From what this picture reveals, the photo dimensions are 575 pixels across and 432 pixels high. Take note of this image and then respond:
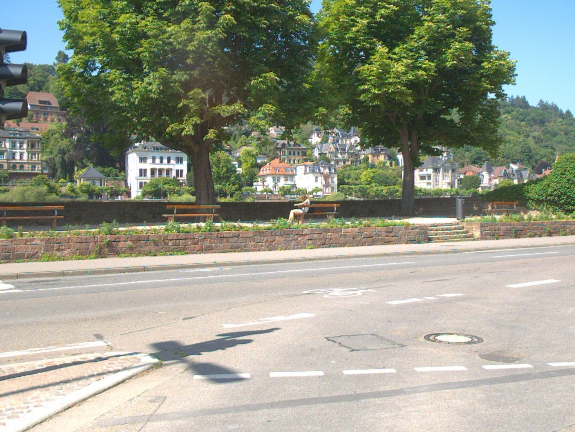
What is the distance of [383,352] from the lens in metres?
6.77

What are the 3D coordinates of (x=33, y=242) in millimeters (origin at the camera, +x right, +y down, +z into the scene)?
(-7074, 697, 18003)

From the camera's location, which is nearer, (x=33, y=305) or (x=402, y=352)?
(x=402, y=352)

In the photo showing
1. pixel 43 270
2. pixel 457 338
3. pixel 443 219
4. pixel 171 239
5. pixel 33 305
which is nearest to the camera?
pixel 457 338

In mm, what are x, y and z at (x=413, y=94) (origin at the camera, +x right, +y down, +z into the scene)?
(6218, -5696, 30881)

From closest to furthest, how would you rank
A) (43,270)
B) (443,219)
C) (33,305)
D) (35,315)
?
(35,315)
(33,305)
(43,270)
(443,219)

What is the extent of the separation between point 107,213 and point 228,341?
22748 millimetres

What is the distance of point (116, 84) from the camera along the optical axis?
24.5 m

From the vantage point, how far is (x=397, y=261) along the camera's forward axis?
16889mm

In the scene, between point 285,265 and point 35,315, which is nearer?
point 35,315

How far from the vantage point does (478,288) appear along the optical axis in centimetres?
1140

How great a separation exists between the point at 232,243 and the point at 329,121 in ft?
31.8

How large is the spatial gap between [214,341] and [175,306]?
2.57 metres

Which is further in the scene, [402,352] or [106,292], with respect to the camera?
[106,292]

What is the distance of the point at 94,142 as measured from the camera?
30315mm

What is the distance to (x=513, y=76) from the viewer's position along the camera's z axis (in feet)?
110

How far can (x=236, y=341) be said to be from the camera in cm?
735

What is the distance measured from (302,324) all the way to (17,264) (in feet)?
39.0

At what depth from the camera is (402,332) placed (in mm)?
7779

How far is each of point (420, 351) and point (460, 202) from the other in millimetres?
23348

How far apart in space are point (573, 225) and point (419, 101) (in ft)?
35.1

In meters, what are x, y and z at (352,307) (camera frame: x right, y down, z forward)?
(1.00, 1.33, 9.66)

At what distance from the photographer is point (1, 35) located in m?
5.39
